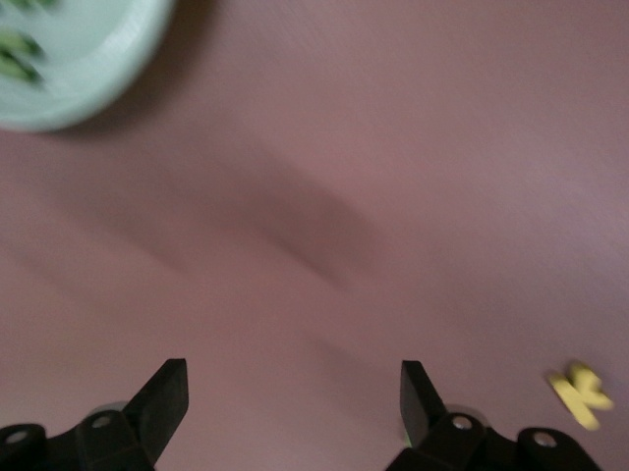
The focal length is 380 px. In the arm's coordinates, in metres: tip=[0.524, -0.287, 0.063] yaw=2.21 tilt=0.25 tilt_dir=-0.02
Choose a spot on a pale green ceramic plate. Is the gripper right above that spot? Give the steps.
Pale green ceramic plate: pixel (96, 43)
Spot straight below the gripper: (318, 309)
Gap right in the picture ≈ -0.113 m
Gap up in the picture ≈ 0.150 m
Picture right, in the arm's axes = (cos(yaw), sin(yaw)) = (cos(2.21), sin(2.21)) = (-0.597, 0.803)
Picture up, in the arm's axes = (-sin(yaw), cos(yaw)) = (-0.803, -0.597)
Move = gap right · picture right + gap up · picture up = -0.113 · (-0.597, 0.803) + 0.150 · (-0.803, -0.597) = (-0.053, -0.180) m
New position = tip + move = (0.524, -0.287) + (-0.053, -0.180) = (0.471, -0.467) m
Distance to move = √((-0.053)² + (-0.180)²) = 0.188 m
Lined up (within 0.02 m)? 0.188 ≥ 0.02, so no
